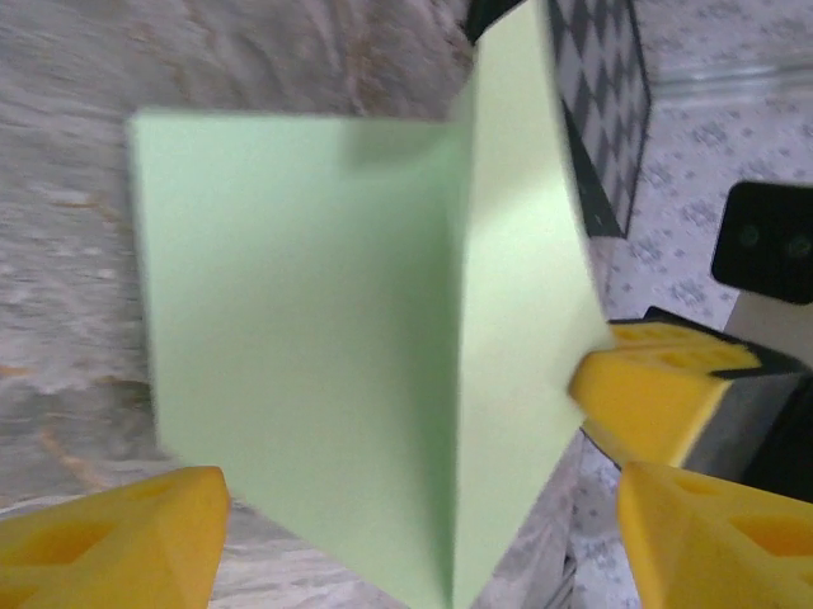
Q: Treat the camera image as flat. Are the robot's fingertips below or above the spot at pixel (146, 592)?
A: The robot's fingertips appear above the spot at pixel (146, 592) in the camera image.
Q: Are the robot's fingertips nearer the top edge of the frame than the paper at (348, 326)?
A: No.
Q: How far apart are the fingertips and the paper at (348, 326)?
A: My estimate: 6.8 cm.
